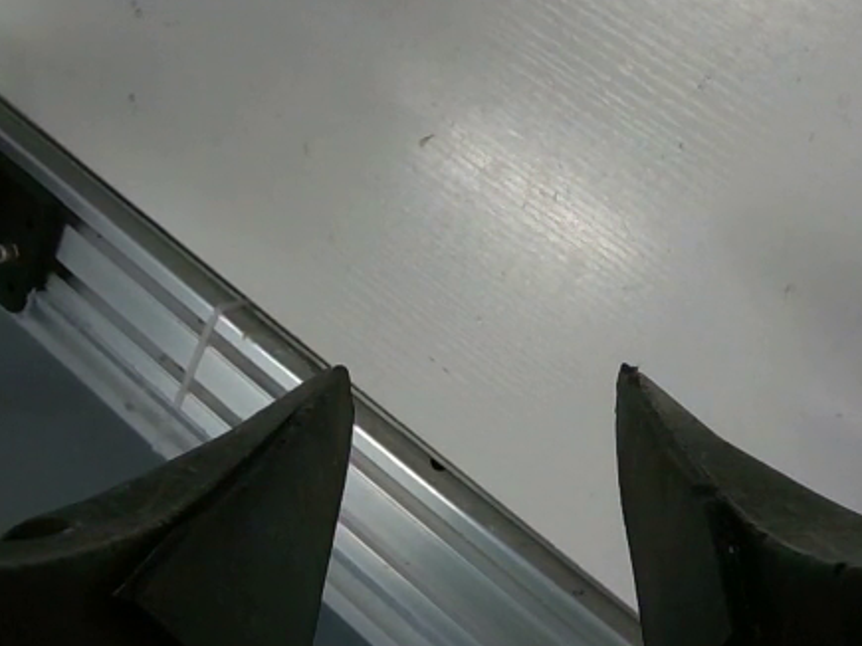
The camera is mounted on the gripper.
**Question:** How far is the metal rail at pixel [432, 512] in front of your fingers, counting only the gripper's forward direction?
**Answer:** ~5.9 cm

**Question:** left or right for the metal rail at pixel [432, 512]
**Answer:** left

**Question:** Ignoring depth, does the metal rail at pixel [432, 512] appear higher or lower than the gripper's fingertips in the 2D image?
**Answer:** lower

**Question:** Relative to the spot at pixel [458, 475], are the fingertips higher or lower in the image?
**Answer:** higher

